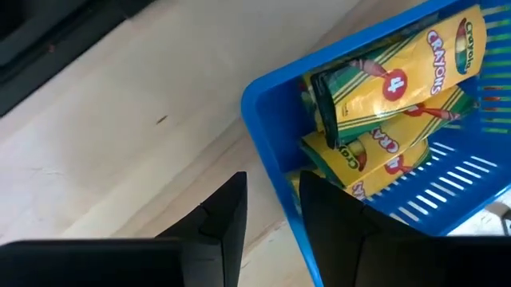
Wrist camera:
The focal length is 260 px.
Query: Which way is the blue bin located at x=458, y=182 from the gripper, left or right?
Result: right
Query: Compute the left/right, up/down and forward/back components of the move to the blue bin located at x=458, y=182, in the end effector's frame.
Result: 11.1 cm to the right / 2.0 cm down / 3.9 cm forward
